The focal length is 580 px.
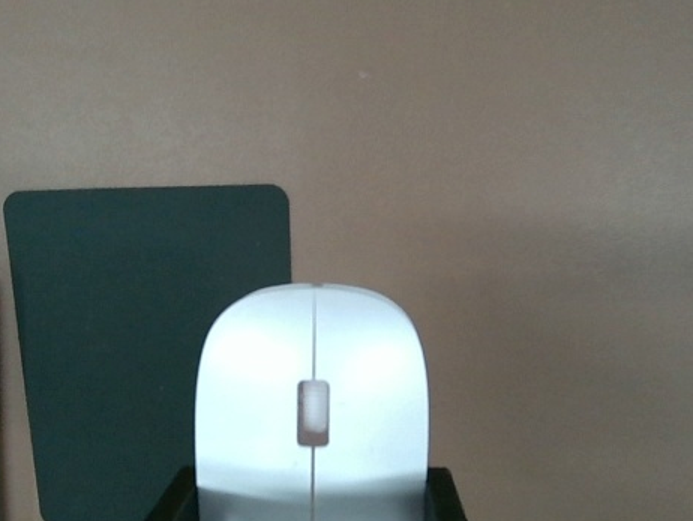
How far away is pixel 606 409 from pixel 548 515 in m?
0.075

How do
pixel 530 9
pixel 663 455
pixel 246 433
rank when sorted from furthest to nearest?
pixel 663 455 → pixel 530 9 → pixel 246 433

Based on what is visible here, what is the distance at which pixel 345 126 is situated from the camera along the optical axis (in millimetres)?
321

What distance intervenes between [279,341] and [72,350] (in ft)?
0.829

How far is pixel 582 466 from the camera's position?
33.9 cm

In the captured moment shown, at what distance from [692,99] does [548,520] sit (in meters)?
0.254

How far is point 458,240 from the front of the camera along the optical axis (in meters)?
0.326

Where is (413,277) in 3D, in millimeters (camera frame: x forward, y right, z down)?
(329, 38, 10)

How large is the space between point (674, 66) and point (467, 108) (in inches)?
4.41

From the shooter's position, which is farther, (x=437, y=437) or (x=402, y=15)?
(x=437, y=437)

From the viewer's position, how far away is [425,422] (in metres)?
0.134

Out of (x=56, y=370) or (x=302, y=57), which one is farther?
(x=56, y=370)

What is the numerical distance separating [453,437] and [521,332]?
7.4cm

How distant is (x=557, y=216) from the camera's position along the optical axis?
1.062 feet

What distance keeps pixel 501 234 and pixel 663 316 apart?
10.5 centimetres

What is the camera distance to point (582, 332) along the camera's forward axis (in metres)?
0.330

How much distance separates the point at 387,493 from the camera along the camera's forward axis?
13.5 centimetres

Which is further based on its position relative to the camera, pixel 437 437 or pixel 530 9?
pixel 437 437

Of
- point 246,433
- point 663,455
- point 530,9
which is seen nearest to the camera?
point 246,433

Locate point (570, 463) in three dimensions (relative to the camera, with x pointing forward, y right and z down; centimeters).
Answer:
(33.9, 13.4, 12.1)

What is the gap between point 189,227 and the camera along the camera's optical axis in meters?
0.328

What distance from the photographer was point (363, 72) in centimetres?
31.8

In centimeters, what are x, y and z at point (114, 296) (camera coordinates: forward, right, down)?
(33.3, -13.3, 2.1)
